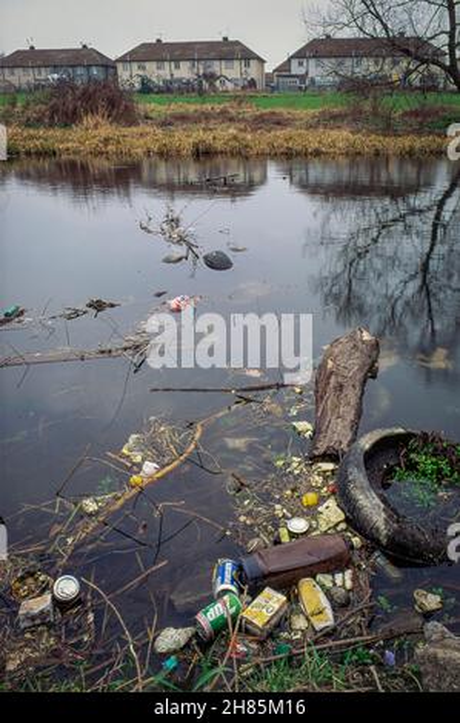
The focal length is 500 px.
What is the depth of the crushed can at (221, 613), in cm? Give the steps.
Edges: (196, 631), (240, 599)
Physical size ≈ 27.4 cm
Size in the image = sqrt((240 - 196)^2 + (631 - 599)^2) = 54 px
Depth = focal length * physical size / size in the image = 500 * 27.4 / 54 = 253.7 cm
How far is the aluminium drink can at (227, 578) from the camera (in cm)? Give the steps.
Edges: (225, 558), (225, 594)
Physical size ≈ 19.3 cm
Size in the image = 594 - 558 = 36 px
Depth = focal length * physical size / size in the image = 500 * 19.3 / 36 = 268.1 cm
